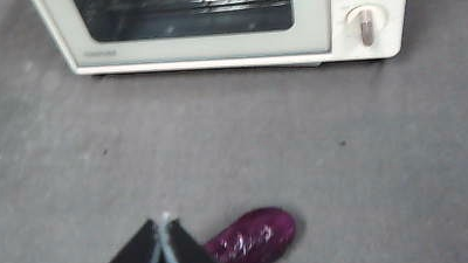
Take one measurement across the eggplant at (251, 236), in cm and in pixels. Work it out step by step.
True size ≈ 4.5 cm
Edges: (238, 218), (271, 262)
Size in pixels = √((271 - 238)² + (262 - 218)²) = 55 px
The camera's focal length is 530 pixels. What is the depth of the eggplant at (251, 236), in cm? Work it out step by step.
Depth = focal length × true size / size in pixels = 530 × 4.5 / 55 = 43.4 cm
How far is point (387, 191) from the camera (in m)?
0.475
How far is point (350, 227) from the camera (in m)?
0.462
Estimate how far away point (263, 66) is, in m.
0.606
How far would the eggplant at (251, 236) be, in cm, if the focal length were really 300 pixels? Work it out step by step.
Depth = focal length × true size / size in pixels = 300 × 4.5 / 55 = 24.5 cm
